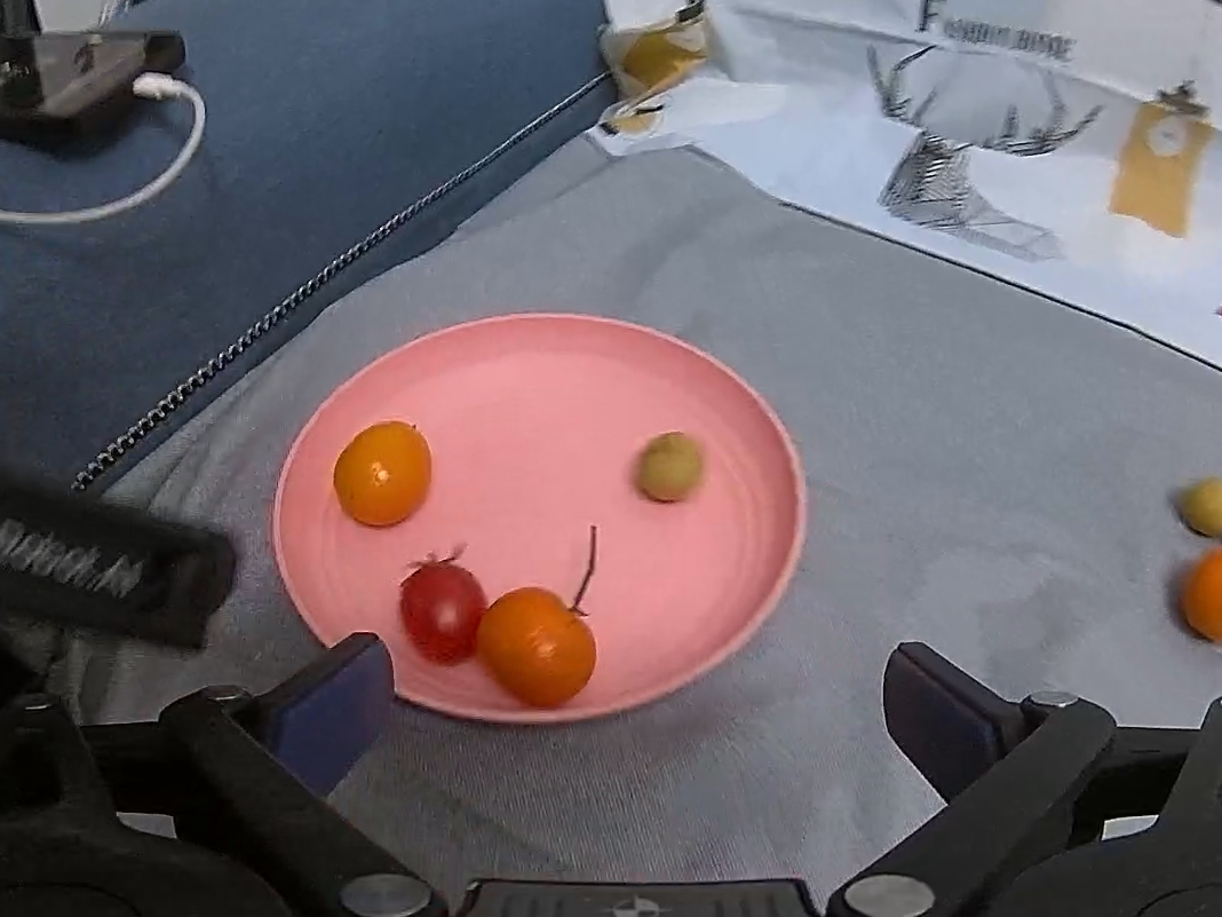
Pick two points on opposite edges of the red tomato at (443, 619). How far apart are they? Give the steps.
Actual size ≈ 3.4 cm
Edges: (443, 560), (443, 663)
Size in pixels = 663 − 560 = 103 px
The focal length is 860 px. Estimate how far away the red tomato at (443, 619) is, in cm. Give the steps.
Depth = focal length × actual size ÷ size in pixels = 860 × 3.4 ÷ 103 = 28.4 cm
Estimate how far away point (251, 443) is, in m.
0.322
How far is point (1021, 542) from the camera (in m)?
0.322
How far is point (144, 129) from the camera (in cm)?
27.6
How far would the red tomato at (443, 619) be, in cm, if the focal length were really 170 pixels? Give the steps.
Depth = focal length × actual size ÷ size in pixels = 170 × 3.4 ÷ 103 = 5.6 cm
